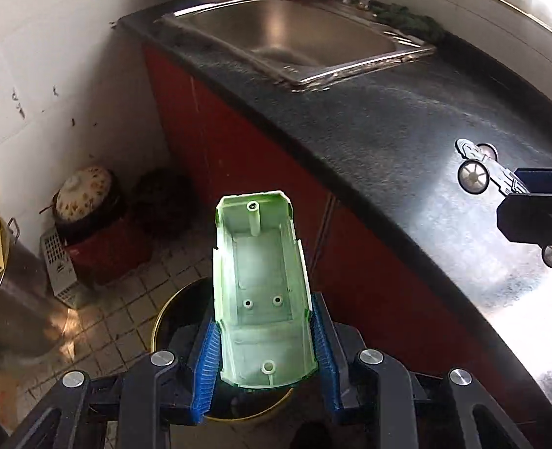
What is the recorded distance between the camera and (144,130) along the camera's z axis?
971 mm

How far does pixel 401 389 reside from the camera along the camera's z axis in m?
0.065

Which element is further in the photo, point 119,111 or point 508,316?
point 119,111

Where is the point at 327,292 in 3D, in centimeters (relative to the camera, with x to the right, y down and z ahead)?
(9.2, 12.1, 52.5)

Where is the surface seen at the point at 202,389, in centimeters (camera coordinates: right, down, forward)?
(-2.0, 4.7, 7.4)

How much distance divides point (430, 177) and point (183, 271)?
3.108 ft

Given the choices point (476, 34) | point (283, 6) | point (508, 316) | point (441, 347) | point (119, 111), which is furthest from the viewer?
point (119, 111)

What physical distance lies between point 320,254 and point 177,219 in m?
0.730

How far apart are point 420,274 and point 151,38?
2.020 ft

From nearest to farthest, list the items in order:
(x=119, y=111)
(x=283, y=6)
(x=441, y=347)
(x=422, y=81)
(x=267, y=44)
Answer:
1. (x=441, y=347)
2. (x=422, y=81)
3. (x=283, y=6)
4. (x=267, y=44)
5. (x=119, y=111)

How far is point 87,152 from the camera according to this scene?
34.32 inches

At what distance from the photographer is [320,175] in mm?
294

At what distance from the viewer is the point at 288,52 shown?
0.734 meters

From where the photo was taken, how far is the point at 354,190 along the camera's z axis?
261 millimetres

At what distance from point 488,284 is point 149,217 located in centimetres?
101.3

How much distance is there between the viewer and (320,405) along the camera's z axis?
2.597ft

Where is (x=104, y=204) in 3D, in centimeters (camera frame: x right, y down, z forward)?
(-52.2, -6.3, 81.4)

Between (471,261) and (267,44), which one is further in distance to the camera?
(267,44)

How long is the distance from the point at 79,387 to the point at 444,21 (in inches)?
30.71

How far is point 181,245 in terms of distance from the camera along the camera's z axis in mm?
1114

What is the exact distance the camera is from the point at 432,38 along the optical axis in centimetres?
49.2

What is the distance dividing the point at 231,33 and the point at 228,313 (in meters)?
0.783

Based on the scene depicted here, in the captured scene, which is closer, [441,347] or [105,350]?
[441,347]
